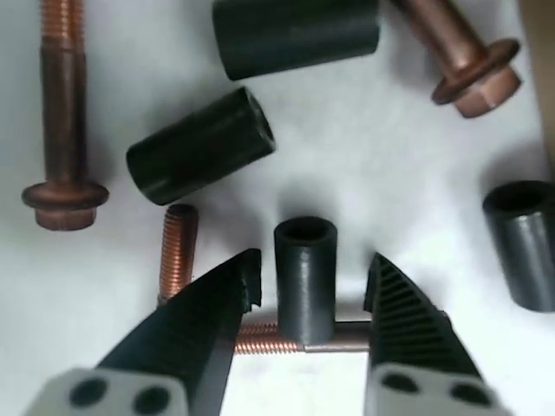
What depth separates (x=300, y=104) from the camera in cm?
10.3

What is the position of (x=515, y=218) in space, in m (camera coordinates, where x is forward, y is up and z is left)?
(0.100, -0.003, -0.058)

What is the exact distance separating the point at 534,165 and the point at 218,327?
9.6 centimetres

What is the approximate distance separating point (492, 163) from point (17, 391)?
0.182 m

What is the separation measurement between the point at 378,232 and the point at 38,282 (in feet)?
0.358

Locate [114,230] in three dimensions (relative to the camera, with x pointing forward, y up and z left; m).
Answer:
(0.119, -0.007, 0.052)

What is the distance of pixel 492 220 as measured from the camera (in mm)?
106

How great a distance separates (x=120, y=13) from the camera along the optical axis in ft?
0.311

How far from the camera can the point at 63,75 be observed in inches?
3.69

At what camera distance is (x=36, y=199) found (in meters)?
0.098

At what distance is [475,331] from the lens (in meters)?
0.134

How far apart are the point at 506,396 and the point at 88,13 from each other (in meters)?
0.184

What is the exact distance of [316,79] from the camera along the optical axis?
101 mm

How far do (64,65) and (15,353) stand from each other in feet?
0.348

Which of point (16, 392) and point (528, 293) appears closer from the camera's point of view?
point (528, 293)

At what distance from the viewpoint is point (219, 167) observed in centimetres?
9.4

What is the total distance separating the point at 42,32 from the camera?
0.091 metres

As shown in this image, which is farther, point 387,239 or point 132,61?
point 387,239

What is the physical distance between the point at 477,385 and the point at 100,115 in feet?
0.353

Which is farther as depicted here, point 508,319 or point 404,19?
point 508,319

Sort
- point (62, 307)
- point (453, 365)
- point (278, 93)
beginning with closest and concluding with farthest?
point (453, 365), point (278, 93), point (62, 307)

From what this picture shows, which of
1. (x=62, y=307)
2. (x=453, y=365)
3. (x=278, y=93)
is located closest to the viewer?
(x=453, y=365)

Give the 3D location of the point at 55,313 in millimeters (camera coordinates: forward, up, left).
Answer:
(131, -35, 77)
